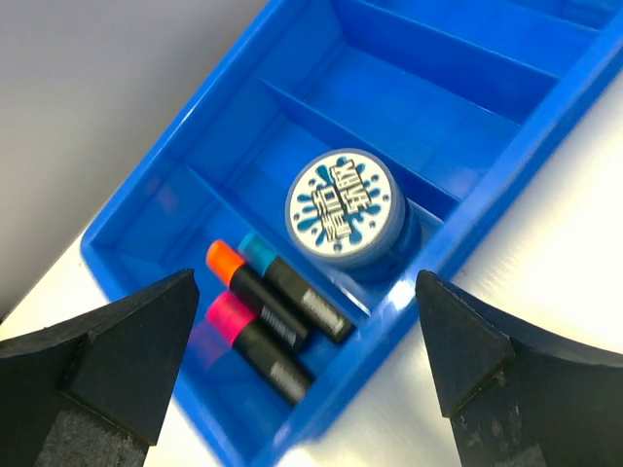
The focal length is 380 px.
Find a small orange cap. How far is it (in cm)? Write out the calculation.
Position in the image: (224, 260)
Edges: (214, 272), (232, 250)
Size in the image = sqrt((232 - 214)^2 + (272 - 250)^2) = 28 px
Real size: about 2.2 cm
Depth = focal length * real size / size in the image = 380 * 2.2 / 28 = 29.9 cm
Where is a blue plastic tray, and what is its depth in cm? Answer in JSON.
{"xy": [461, 91], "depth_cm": 26.5}
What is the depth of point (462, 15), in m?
0.290
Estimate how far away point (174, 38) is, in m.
0.373
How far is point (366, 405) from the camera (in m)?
0.239
